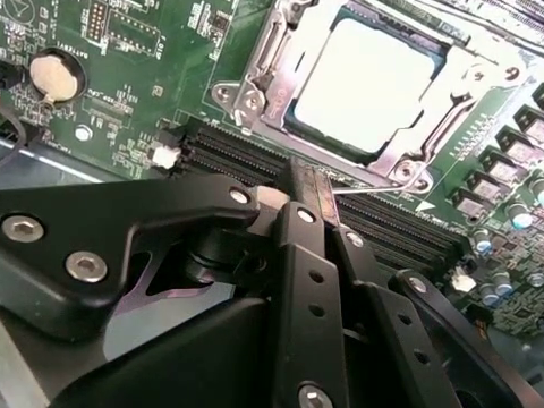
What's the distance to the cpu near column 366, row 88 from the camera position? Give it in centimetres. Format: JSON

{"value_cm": 16.8}

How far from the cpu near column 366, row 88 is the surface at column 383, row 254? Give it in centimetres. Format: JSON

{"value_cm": 9.0}

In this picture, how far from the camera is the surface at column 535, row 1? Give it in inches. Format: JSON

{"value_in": 5.9}

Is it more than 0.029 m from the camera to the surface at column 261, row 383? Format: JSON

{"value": true}

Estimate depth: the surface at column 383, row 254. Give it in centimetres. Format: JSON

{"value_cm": 22.4}

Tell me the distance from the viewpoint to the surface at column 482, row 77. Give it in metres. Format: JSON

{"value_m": 0.163}

